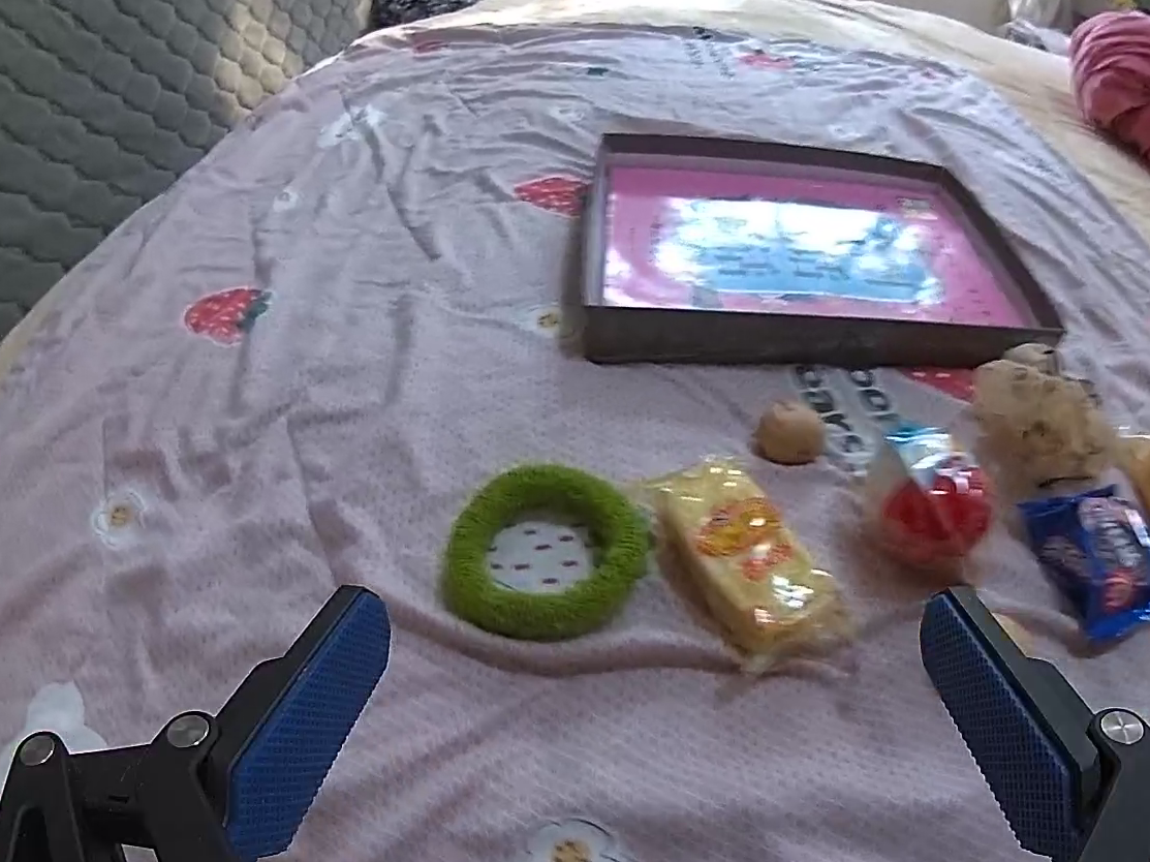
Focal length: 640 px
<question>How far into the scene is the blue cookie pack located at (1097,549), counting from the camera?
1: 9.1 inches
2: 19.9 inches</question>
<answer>1: 9.1 inches</answer>
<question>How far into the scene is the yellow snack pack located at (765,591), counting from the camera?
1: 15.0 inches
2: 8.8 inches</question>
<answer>2: 8.8 inches</answer>
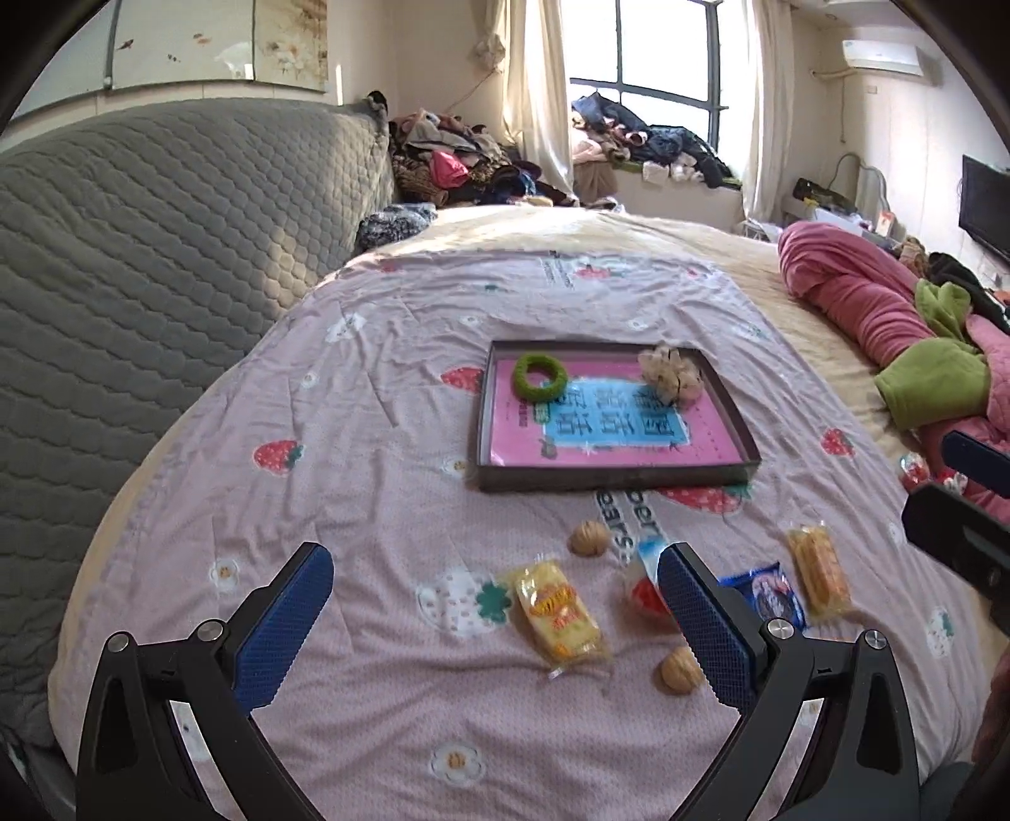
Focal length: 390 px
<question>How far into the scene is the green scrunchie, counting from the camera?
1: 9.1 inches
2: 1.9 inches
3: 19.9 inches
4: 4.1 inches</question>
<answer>3: 19.9 inches</answer>
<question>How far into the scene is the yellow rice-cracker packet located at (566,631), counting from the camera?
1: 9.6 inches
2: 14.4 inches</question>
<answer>1: 9.6 inches</answer>
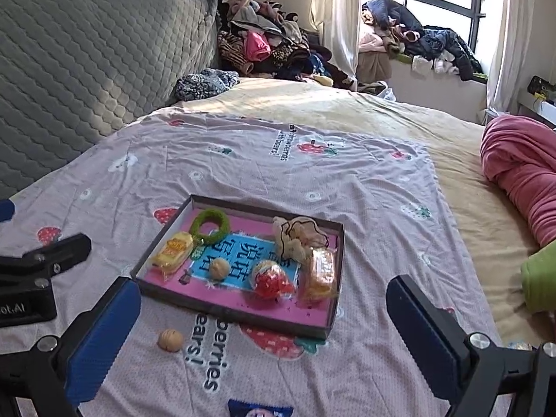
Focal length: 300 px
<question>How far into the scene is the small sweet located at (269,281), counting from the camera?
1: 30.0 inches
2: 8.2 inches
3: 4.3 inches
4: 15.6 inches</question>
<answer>4: 15.6 inches</answer>
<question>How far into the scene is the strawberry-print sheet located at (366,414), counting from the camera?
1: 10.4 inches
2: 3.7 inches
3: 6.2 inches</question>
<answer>1: 10.4 inches</answer>
